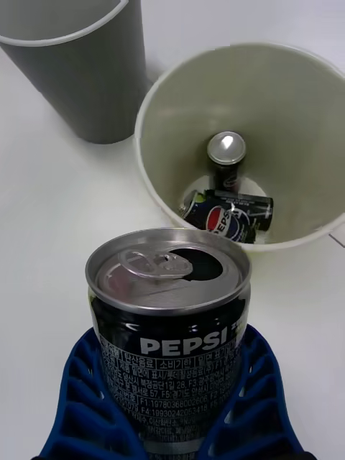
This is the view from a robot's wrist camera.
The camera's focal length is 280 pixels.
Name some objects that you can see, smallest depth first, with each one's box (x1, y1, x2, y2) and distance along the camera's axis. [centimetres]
white trash bin: [135, 44, 345, 252], 32.3 cm
gray trash bin: [0, 0, 147, 144], 32.4 cm

